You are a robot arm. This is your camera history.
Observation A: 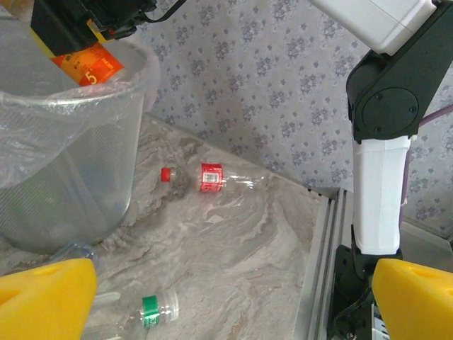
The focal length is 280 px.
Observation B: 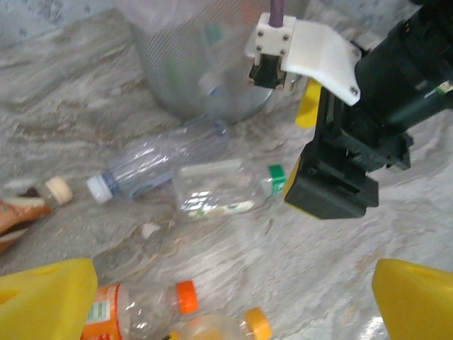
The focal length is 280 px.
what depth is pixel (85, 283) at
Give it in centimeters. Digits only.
8.8

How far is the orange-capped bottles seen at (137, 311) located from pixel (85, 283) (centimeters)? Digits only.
19.1

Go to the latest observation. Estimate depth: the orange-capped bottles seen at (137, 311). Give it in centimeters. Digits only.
25.1

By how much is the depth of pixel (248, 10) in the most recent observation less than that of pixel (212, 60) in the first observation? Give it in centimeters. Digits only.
46.2

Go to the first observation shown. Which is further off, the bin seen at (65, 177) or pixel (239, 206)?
pixel (239, 206)

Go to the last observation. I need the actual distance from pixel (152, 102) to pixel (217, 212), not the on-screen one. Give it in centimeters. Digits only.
21.3

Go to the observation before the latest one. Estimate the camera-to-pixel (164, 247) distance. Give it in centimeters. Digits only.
48.6

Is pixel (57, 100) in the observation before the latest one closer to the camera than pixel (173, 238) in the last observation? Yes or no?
yes

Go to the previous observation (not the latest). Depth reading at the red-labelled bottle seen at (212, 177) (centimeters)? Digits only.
58.2

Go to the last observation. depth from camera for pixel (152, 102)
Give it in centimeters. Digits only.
43.3

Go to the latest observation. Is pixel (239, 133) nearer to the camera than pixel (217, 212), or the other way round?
pixel (217, 212)

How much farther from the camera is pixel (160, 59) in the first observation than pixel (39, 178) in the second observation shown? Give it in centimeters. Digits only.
42.3

